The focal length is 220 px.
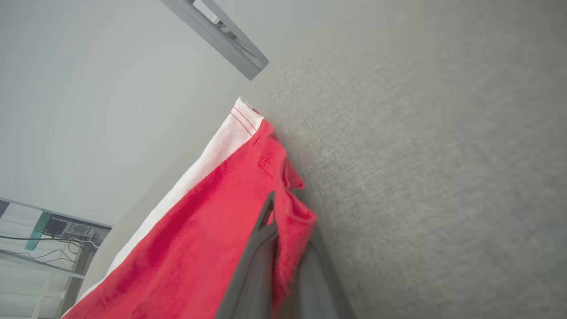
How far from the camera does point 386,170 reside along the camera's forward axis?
0.095 meters

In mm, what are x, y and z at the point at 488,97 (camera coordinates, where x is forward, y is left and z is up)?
(80, -78, 31)

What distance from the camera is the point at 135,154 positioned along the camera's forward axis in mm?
697

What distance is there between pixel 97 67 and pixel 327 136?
2.081 feet

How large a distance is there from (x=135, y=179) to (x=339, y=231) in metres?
0.879

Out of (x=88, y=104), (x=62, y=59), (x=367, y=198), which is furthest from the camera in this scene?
(x=88, y=104)

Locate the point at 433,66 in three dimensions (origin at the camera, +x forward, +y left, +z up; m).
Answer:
(0.100, -0.071, 0.053)

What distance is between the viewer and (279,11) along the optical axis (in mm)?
465

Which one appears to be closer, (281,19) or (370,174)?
(370,174)

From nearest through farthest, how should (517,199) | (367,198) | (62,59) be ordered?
(517,199) → (367,198) → (62,59)

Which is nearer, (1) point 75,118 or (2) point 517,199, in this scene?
(2) point 517,199

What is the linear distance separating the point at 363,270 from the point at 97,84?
0.708m

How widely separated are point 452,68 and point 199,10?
1.727 feet

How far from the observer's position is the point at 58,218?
1.182 meters

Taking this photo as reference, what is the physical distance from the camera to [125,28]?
0.447 metres

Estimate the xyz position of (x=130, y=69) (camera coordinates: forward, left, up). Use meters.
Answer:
(0.510, 0.364, 0.259)

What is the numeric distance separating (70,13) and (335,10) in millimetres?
556

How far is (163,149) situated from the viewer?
700 millimetres

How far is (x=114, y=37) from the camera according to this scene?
17.96 inches

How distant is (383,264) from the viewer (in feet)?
0.269

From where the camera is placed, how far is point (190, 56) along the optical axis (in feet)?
1.668

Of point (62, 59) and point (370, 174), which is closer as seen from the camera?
point (370, 174)
